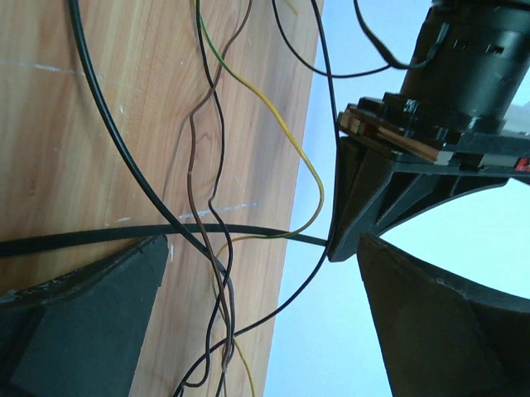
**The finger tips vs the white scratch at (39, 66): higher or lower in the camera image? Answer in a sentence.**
The finger tips are lower in the camera image.

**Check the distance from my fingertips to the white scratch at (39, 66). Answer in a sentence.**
The distance separating the white scratch at (39, 66) from the fingertips is 9.9 cm.

